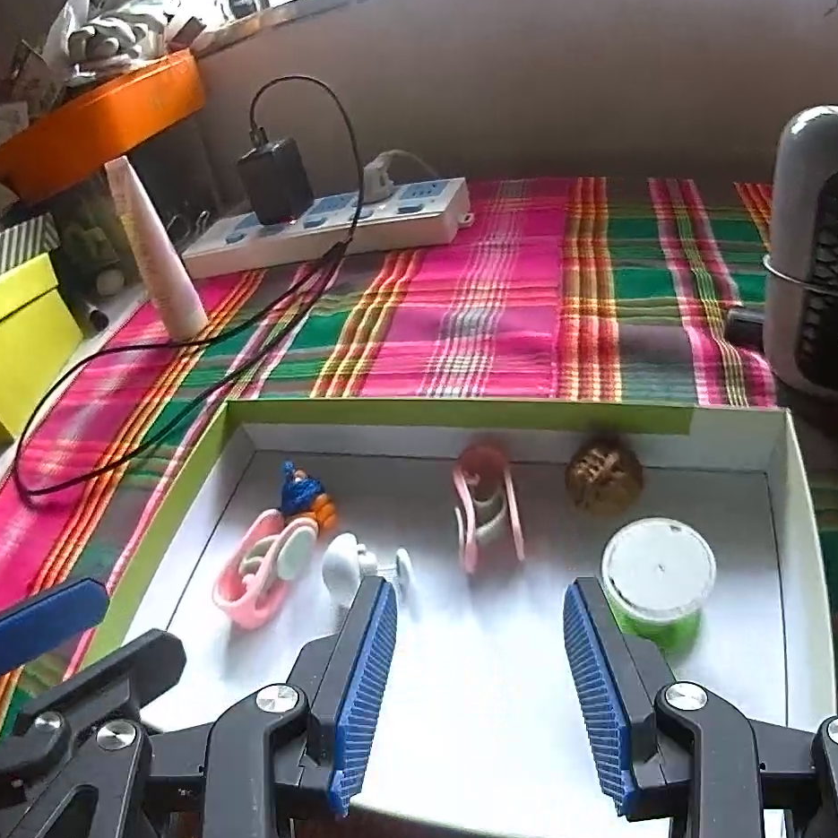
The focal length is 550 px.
What's the actual width across the woven brown ball? I need it in cm.
Answer:
2.9 centimeters
Compare the depth of the white lid and the woven brown ball; which is closer to the camera?
Answer:
the white lid
